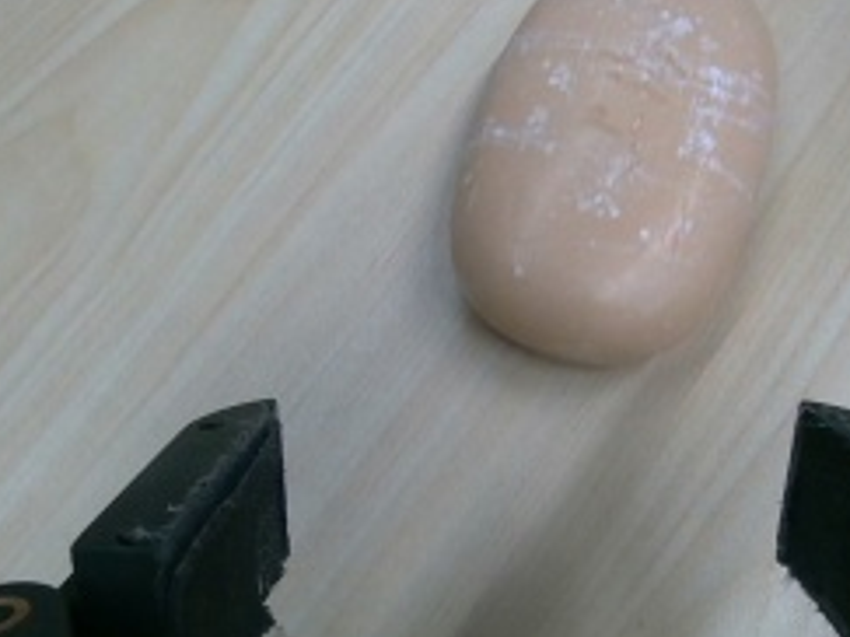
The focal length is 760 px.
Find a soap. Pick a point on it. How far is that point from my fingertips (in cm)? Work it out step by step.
Where the fingertips would meet: pixel (533, 453), depth ≈ 11.4 cm
Soap: pixel (620, 166), depth ≈ 13.9 cm
Forward = object depth - fingertip depth = 13.9 - 11.4 = 2.5 cm
Right of the fingertips ≈ 1.8 cm
Down from the fingertips ≈ -5.1 cm
Distance = √(forward² + right² + down²) = √(2.5² + 1.8² + (-5.1)²) = 6.0 cm
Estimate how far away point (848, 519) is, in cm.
8.6
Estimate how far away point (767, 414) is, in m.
0.154
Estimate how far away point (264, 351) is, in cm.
16.1
